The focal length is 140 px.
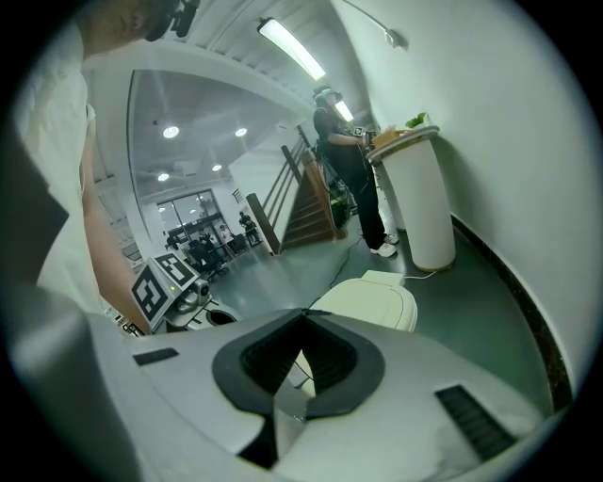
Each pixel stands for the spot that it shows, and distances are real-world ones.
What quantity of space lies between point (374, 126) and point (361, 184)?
412.6 centimetres

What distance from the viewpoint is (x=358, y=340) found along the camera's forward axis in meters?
0.055

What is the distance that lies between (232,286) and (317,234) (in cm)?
180.1

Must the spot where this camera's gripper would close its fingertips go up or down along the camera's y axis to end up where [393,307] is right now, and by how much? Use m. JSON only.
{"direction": "down", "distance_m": 0.078}

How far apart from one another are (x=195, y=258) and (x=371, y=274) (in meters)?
4.137

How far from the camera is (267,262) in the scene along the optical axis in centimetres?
278.5

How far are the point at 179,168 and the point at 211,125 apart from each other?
236.1 centimetres

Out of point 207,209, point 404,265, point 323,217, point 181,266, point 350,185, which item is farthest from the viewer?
point 207,209

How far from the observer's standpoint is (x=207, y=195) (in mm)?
5515

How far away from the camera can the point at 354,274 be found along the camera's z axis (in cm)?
111.8

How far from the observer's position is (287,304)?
1185 millimetres

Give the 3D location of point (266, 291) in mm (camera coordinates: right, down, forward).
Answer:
(-434, 642, 1647)

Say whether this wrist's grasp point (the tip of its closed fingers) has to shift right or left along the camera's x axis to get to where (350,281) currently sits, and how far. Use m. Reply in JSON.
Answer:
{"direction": "right", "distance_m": 0.143}

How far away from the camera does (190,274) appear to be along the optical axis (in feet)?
0.592

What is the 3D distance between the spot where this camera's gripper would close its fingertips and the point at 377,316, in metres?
0.212

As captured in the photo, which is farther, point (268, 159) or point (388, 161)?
point (268, 159)

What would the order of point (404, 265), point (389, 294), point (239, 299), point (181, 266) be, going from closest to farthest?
1. point (181, 266)
2. point (389, 294)
3. point (404, 265)
4. point (239, 299)

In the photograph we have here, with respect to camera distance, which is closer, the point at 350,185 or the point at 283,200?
the point at 350,185

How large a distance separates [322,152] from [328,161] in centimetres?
8.6

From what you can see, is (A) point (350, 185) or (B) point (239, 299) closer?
(A) point (350, 185)

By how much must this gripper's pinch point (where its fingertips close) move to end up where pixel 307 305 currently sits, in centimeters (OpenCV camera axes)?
(5.3, 46.7, 93.9)

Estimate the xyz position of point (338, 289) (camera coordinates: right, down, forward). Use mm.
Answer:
(100, 137, 364)

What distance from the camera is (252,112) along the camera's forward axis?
3662 millimetres

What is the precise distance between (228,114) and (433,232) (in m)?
5.783

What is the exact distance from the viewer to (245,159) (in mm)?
2891

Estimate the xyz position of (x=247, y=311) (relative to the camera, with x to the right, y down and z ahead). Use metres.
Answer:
(-0.606, 0.807, 1.428)

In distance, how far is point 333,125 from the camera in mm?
925
